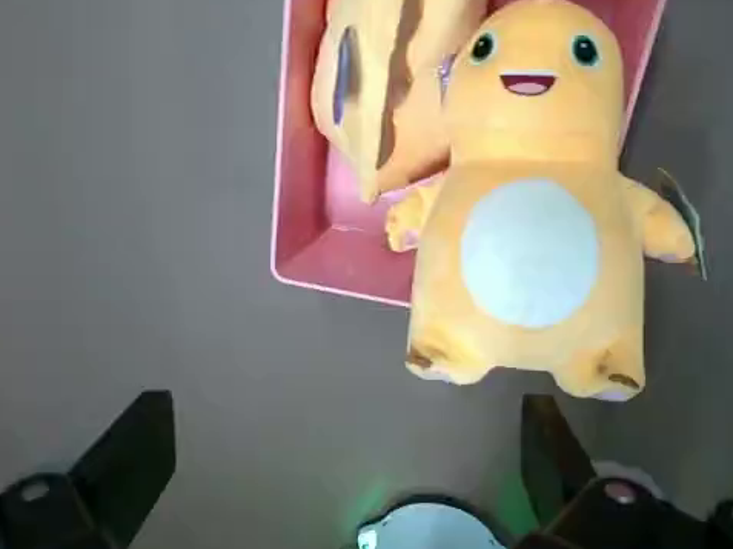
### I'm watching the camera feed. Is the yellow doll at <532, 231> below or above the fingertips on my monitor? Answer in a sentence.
The yellow doll at <532, 231> appears above the fingertips in the image.

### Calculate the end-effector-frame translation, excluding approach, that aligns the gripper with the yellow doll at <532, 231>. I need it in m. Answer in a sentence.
Adjust 0.088 meters right and 0.016 meters up.

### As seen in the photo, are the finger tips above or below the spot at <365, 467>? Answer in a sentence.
In the photo, the finger tips are above the spot at <365, 467>.

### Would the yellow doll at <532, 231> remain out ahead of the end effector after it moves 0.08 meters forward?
yes

